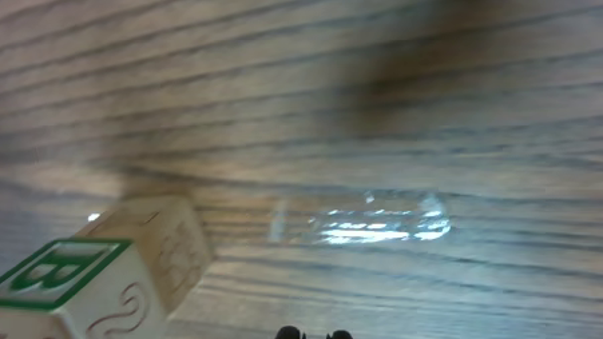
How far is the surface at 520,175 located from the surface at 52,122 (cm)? 14.8 cm or so.
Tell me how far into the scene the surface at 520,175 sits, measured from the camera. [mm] It's roughly 112 mm from the lens.
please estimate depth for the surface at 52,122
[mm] Approximately 152 mm.
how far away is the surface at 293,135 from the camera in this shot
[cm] The surface at 293,135 sits about 12.7 cm away.
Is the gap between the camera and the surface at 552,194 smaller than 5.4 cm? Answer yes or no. no
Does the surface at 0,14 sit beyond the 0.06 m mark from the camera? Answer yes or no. yes
